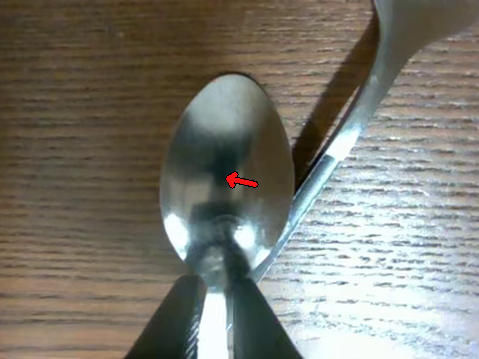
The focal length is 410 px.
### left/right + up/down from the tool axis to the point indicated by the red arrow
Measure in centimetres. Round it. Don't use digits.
Zero centimetres right / three centimetres up.

